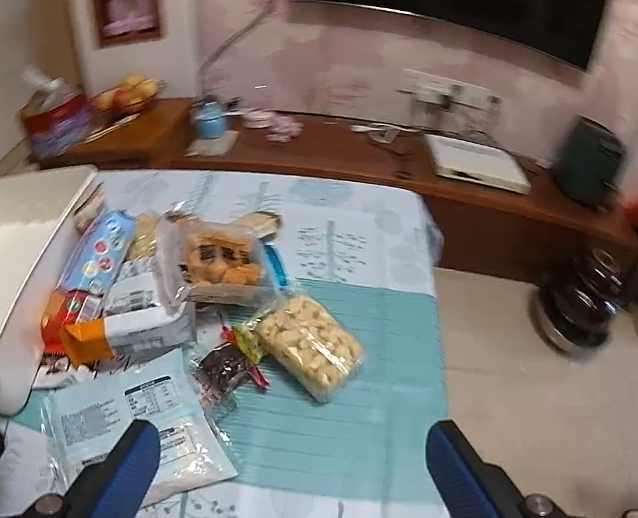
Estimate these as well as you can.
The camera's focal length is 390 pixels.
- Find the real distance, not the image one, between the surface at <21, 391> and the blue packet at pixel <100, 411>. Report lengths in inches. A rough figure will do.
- about 4 in
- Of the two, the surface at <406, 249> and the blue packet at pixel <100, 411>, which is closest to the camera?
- the blue packet at pixel <100, 411>
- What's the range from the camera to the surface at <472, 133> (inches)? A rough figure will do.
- about 55 in
